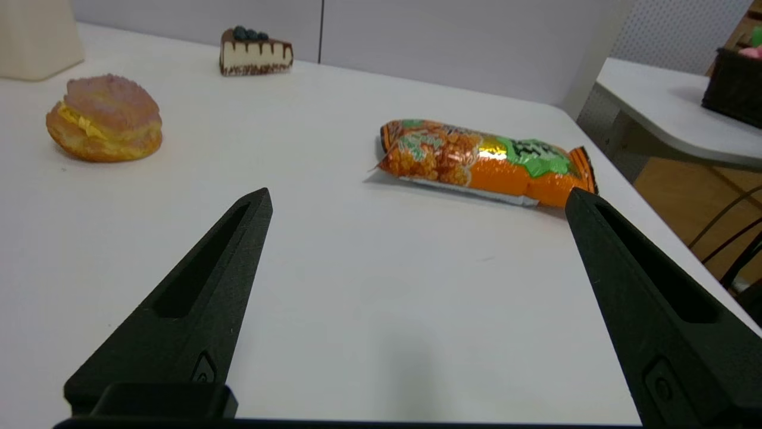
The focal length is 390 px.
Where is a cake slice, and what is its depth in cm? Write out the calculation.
Pixel: (255, 54)
Opposite edges: (221, 50), (292, 50)
Size in the image = 292 − 221 = 71 px
Actual size ≈ 9.2 cm
Depth = focal length × actual size / size in the image = 390 × 9.2 / 71 = 50.5 cm
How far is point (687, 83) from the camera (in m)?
0.891
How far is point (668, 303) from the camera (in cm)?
7.5
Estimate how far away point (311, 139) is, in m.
0.405
